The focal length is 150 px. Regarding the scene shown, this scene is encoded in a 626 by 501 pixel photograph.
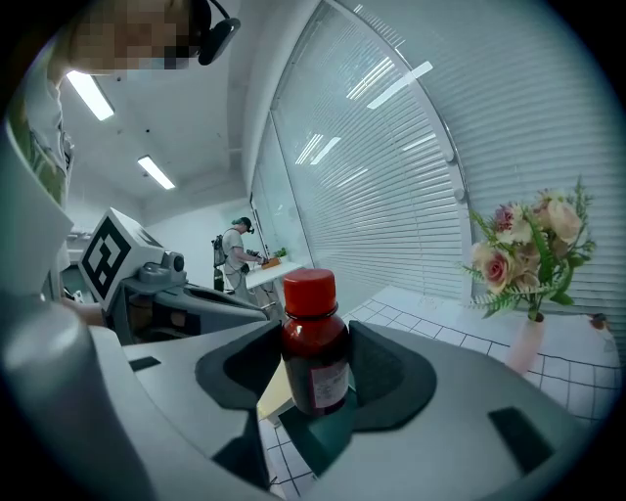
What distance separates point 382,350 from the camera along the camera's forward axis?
0.215ft

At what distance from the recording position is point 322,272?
0.100 metres

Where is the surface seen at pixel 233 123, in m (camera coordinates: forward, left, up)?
(2.180, 1.605, 2.494)

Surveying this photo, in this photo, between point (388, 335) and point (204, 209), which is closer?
point (388, 335)

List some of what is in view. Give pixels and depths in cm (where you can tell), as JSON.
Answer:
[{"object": "small bottle", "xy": [316, 347], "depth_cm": 8.7}, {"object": "person", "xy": [235, 257]}]

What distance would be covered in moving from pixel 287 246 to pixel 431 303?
1.706 metres

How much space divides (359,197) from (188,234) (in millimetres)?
4538

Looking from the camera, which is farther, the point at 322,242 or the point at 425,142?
the point at 322,242

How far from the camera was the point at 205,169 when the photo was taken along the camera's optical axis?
3221mm

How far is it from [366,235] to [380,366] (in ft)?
2.206

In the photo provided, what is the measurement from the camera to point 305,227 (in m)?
1.268

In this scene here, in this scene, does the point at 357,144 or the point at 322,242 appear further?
the point at 322,242

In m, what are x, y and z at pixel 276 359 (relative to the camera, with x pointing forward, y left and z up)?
(0.095, 0.029, -0.084)

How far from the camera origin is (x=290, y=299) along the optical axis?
9.5 cm

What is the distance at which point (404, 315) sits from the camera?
0.402 m

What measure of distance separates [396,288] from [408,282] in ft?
0.212

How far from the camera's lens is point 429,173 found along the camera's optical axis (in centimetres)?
36.0

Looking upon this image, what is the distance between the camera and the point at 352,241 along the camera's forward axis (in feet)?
2.585
